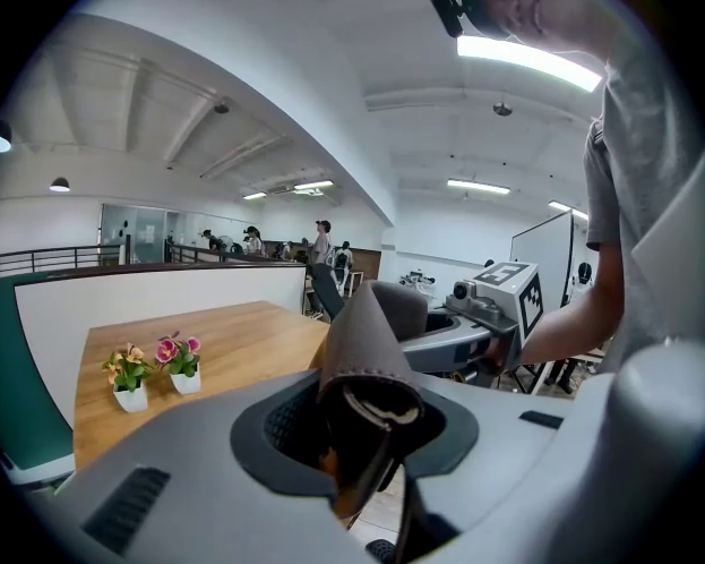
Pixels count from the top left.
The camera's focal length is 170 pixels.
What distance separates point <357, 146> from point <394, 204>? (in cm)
~220.5 centimetres

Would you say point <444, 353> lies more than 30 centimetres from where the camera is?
No

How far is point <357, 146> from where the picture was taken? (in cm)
~193.2 centimetres

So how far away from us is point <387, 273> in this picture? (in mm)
~4603 millimetres

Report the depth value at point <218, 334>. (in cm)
~57.5 centimetres

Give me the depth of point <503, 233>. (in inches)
~129.8 inches

